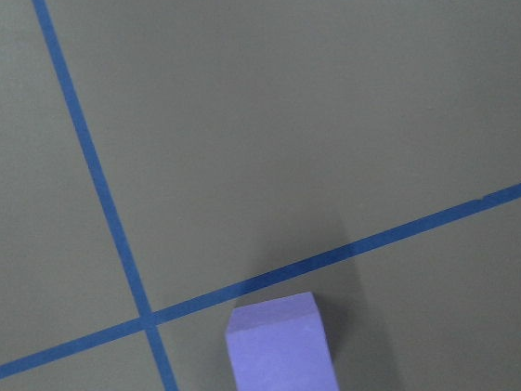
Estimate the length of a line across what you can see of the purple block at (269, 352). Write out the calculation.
True span ≈ 5.9 cm
Edge pixels: (231, 362), (325, 340)
Span in the image = √((325 − 231)² + (362 − 340)²) = 97 px
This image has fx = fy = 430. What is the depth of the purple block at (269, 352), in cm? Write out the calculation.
Depth = focal length × true span ÷ span in the image = 430 × 5.9 ÷ 97 = 26.2 cm
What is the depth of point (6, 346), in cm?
34.0
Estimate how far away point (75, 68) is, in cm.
34.5
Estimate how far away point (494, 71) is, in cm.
32.9
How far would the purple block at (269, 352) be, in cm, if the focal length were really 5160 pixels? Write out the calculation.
Depth = focal length × true span ÷ span in the image = 5160 × 5.9 ÷ 97 = 313.9 cm
